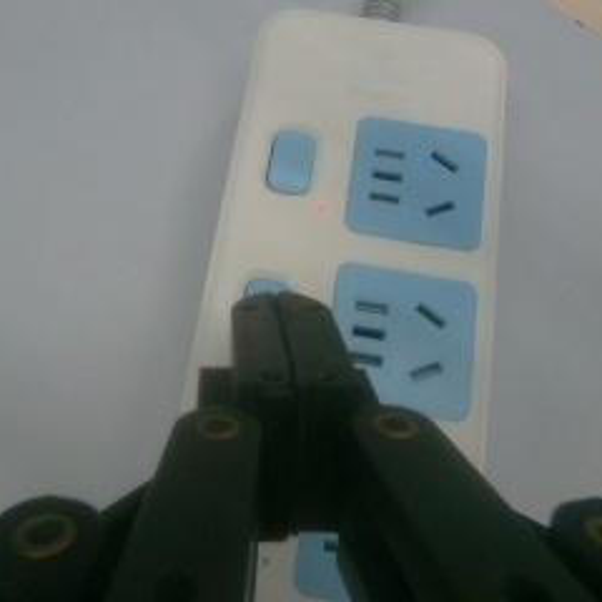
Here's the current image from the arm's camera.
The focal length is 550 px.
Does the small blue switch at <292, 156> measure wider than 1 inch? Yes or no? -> no
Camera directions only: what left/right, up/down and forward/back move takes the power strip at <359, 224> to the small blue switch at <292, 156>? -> left: 0.7 inches; up: 0.8 inches; forward: 0.2 inches
